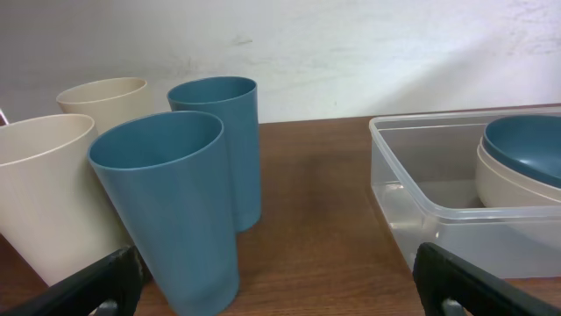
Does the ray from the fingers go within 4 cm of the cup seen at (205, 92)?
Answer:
No
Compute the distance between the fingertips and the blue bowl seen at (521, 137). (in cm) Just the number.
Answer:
41.2
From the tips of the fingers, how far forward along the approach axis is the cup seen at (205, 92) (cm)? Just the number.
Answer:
26.3
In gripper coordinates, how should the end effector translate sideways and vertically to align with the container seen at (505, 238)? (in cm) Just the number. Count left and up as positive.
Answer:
(-18.4, -8.8)
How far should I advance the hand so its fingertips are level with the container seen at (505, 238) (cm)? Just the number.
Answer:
10.8
